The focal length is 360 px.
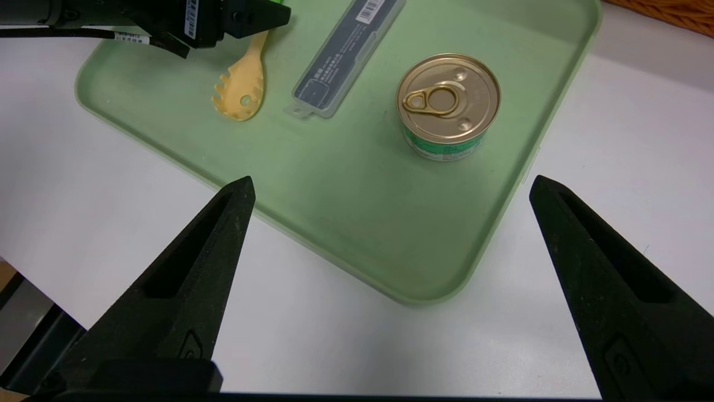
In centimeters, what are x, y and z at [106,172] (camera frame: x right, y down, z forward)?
(-21.8, -2.6, 30.9)

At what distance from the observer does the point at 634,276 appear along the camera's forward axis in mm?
77

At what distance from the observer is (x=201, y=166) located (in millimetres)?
293

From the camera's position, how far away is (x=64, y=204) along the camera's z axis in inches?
12.12

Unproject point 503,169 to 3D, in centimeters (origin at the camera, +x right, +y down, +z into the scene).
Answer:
(10.0, -2.4, 25.2)

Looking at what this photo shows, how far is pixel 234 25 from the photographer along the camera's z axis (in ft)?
0.806

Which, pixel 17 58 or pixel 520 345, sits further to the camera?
pixel 17 58

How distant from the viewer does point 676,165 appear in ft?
0.772

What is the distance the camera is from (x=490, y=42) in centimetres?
27.9

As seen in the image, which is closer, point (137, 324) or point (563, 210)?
point (137, 324)

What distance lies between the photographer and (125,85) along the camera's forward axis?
0.328 meters

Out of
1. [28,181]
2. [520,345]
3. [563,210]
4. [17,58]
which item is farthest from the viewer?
[17,58]

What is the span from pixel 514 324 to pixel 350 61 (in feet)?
0.719

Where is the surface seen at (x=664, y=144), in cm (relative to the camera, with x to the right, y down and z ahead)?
(20.4, -3.9, 24.0)

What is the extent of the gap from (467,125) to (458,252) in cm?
8.3

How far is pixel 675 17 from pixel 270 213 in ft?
1.058

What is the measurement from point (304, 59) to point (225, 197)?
0.232m

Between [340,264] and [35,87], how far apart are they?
35.3 cm

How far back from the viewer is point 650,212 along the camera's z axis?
230 mm

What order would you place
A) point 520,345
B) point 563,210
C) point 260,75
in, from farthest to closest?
point 260,75, point 520,345, point 563,210

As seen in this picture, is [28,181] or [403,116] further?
[28,181]

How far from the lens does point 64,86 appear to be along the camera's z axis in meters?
0.343

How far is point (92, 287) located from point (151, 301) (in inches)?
10.83
